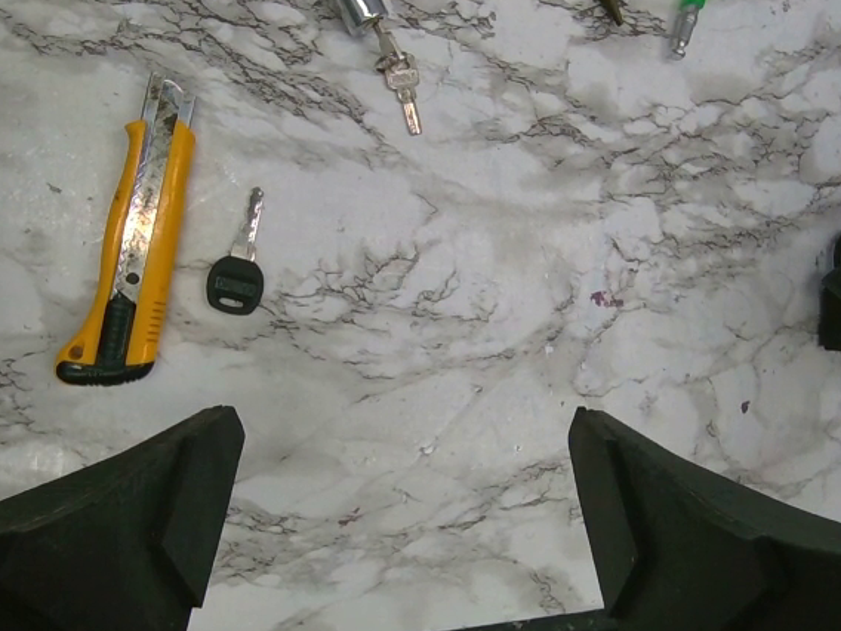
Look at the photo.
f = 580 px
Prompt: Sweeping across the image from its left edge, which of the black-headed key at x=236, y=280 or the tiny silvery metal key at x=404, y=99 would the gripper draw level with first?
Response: the black-headed key

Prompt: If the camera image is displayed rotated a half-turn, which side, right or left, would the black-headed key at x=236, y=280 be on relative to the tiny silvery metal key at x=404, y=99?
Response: right

